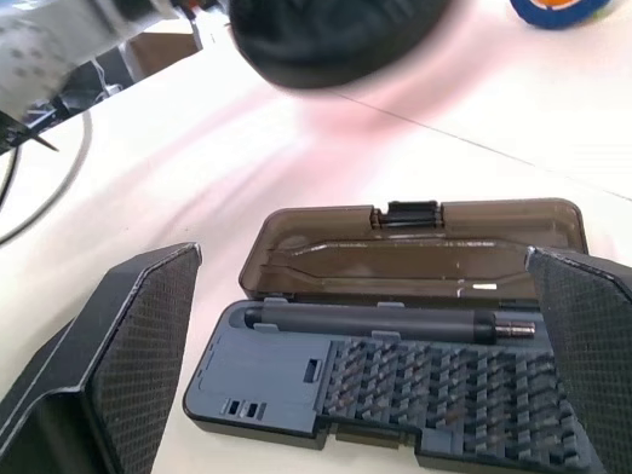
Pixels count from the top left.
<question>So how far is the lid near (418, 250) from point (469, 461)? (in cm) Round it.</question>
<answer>It's about 13 centimetres.</answer>
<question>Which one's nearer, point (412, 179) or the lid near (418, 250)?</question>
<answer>The lid near (418, 250) is in front.</answer>
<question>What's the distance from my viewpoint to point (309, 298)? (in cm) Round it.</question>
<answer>Somewhere near 30 centimetres.</answer>
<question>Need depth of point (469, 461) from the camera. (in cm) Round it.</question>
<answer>I'd estimate 20 centimetres.</answer>
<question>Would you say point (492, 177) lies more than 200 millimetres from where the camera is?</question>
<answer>Yes.</answer>
